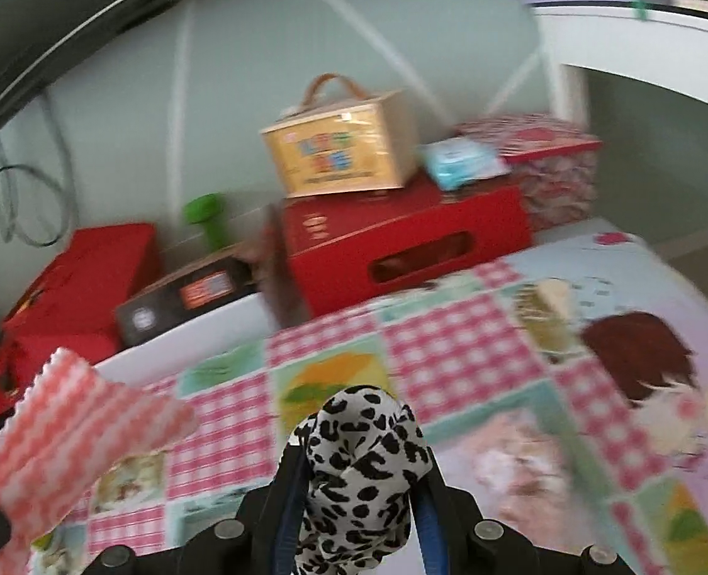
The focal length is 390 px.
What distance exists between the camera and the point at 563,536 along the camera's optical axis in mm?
184

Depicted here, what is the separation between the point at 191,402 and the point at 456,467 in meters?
0.290

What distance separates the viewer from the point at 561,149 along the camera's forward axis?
51.8cm

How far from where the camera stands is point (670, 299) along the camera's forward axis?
0.981 ft

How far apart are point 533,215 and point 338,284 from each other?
1.133ft

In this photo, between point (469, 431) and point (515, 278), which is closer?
point (469, 431)

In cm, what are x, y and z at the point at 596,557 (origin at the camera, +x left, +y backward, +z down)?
(-5.2, -5.4, 5.3)

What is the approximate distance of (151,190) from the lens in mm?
656

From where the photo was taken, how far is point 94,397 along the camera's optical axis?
0.161m

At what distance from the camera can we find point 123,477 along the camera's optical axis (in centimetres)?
32.8

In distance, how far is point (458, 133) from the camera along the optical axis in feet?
2.106

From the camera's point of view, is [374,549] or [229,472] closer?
[374,549]

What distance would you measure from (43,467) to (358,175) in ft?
1.722

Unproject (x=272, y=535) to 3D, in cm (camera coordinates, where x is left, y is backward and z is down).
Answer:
(1.8, -6.9, 5.2)

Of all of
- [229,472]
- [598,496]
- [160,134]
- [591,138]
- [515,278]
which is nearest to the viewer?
[598,496]

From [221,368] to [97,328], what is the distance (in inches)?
8.13

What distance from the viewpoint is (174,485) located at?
1.002 feet

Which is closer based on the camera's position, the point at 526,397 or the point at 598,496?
the point at 598,496

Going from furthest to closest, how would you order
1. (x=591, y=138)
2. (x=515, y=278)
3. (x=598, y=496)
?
(x=591, y=138) > (x=515, y=278) > (x=598, y=496)

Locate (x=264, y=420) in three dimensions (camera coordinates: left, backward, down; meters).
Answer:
(0.085, -0.341, 0.124)

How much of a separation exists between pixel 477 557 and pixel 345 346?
328mm

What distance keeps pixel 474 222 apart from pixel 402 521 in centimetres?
46.4

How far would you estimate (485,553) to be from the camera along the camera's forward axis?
6.1 cm
